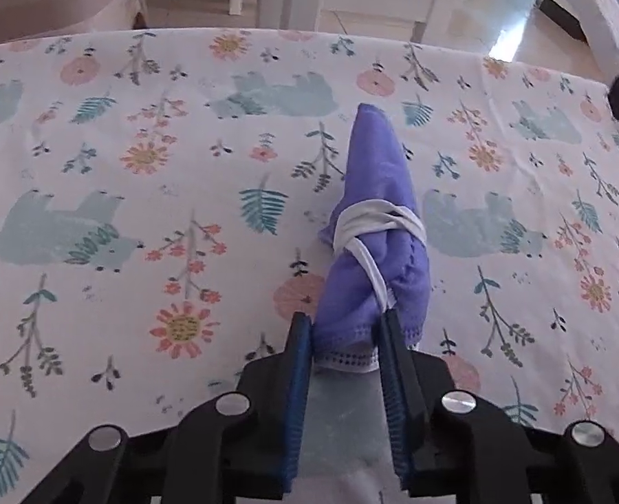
Range to the surface at column 465, row 71? I need it in millimetres. Just the number.
247
Please report the distance between the lens and the surface at column 333, row 189. I need it in millimetres. Just the number.
180
Checking: how far is the surface at column 333, row 46 from my camera right now? I need it in millimetres. Just the number.
232
Does the surface at column 159, row 238 lie farther from the camera than the surface at column 559, row 43? Yes or no?
no
Checking: how far is the surface at column 159, row 238 from the surface at column 559, row 43? I need it in millimetres. Just the number.
2356
Tell me the distance from the viewpoint to the surface at column 298, row 74. I need it in millimetres. Just the number.
222
Tell me how far into the scene the surface at column 420, row 174 sits, measured from the camera. I need it in millimetres. Just the number.
194
